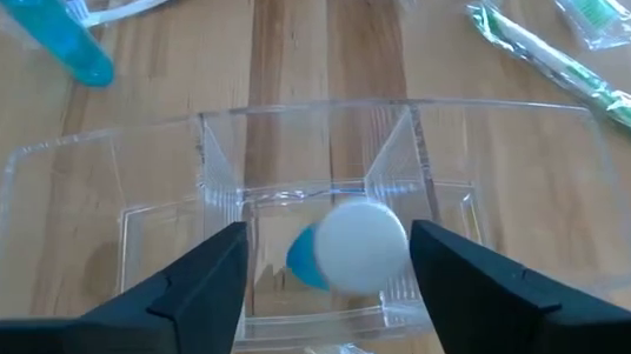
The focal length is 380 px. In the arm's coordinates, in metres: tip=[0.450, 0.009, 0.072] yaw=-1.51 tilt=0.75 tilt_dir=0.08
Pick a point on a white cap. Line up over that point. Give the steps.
White cap: at (360, 244)
Spot straight below the gripper: (336, 233)
Gap right in the picture ≈ 0.004 m
Gap up in the picture ≈ -0.008 m
Picture right, in the arm's axes = (cos(yaw), sin(yaw)) = (cos(-1.51), sin(-1.51)) = (0.061, -0.998)
Picture up, in the arm's axes = (-sin(yaw), cos(yaw)) = (0.998, 0.061)
Move = gap right × picture right + gap up × picture up = 0.004 × (0.061, -0.998) + (-0.008) × (0.998, 0.061) = (-0.008, -0.004) m
Target = tip + move = (0.450, 0.009) + (-0.008, -0.004) = (0.442, 0.005) m
Length of the move = √((-0.008)² + (-0.004)²) = 0.009 m
Already lined up (within 0.02 m)? 0.009 < 0.02, so yes
